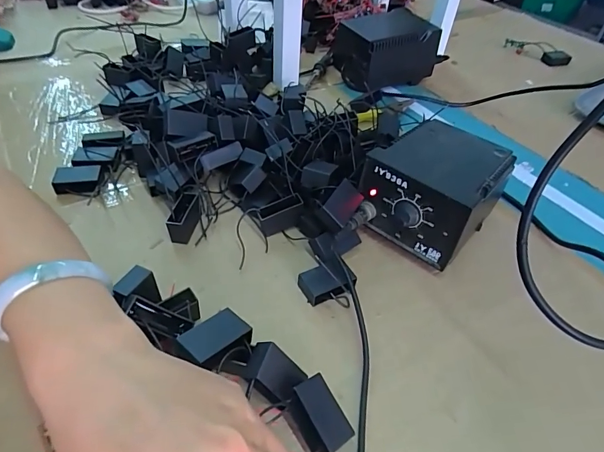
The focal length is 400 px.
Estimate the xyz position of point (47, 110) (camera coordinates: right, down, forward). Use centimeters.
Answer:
(-36.2, -16.4, 56.4)

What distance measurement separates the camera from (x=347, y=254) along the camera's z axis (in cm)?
40.6

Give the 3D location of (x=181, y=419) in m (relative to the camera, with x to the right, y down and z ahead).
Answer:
(-0.053, 0.085, 0.174)

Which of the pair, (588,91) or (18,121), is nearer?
(18,121)

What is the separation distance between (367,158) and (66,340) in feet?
0.94

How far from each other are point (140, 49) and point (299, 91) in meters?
0.29

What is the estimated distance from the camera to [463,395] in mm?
314

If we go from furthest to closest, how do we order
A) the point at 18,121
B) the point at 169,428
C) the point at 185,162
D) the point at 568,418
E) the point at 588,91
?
the point at 588,91 → the point at 18,121 → the point at 185,162 → the point at 568,418 → the point at 169,428

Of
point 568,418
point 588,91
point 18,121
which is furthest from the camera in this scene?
point 588,91

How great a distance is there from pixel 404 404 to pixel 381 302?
3.77 inches

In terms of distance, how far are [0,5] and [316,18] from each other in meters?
0.61

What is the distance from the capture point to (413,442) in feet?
0.94

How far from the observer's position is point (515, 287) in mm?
377

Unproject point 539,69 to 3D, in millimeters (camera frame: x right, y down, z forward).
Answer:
(502, -331, 832)

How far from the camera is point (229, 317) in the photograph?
300 mm

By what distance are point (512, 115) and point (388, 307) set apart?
0.45 m

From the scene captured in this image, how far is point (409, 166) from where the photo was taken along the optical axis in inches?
14.79

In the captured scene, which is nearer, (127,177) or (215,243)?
(215,243)

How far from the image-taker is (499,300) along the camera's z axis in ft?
1.23

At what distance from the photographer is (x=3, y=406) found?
0.953 ft

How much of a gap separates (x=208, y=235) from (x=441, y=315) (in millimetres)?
244

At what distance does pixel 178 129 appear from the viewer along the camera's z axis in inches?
17.53
